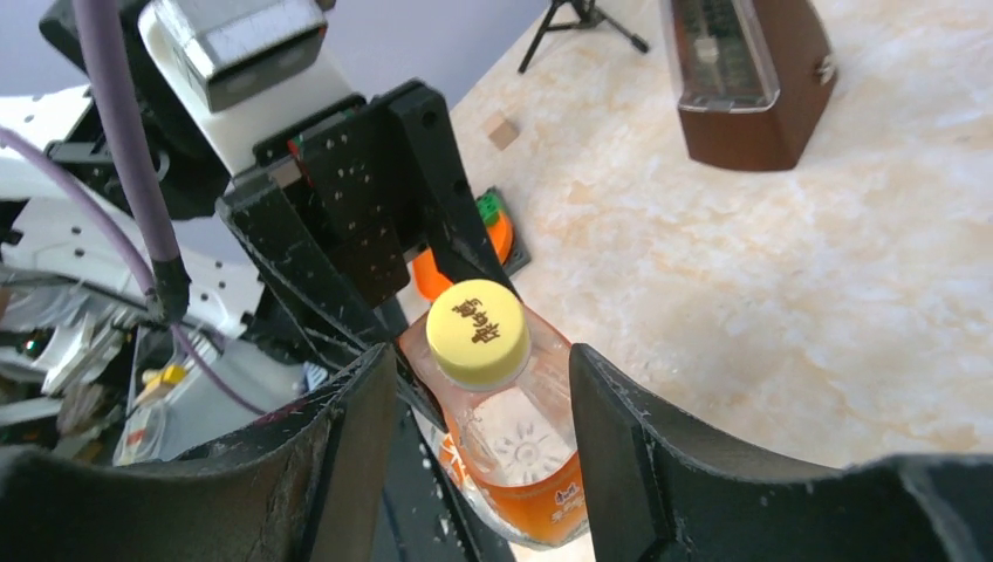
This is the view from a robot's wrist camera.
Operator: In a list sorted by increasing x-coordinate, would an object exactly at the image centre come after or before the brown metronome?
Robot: before
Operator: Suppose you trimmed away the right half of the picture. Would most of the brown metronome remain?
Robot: no
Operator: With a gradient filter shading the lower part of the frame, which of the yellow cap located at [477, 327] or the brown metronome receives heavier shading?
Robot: the yellow cap
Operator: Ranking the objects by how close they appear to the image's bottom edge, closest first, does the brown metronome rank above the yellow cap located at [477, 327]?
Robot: no
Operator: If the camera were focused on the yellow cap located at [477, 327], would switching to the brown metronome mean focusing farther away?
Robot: yes
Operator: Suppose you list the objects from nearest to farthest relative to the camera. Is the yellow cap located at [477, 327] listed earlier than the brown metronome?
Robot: yes
